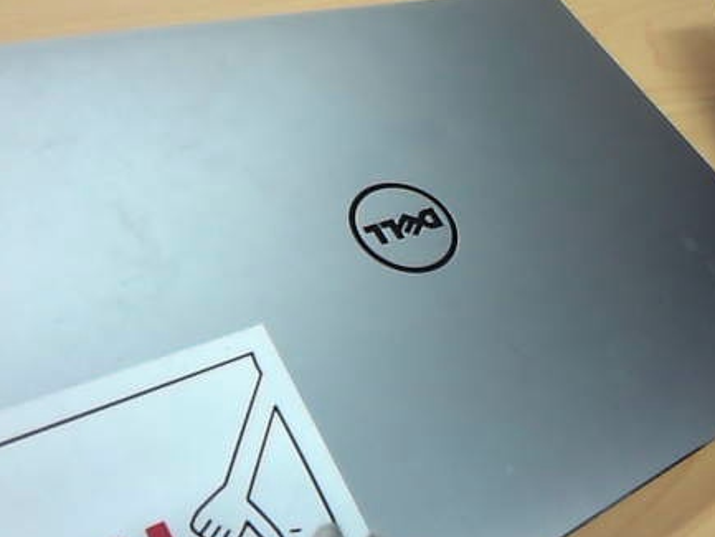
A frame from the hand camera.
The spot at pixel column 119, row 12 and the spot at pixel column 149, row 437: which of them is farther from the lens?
spot at pixel column 119, row 12

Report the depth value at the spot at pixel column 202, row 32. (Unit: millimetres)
298

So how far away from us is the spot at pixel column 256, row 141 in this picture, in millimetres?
271

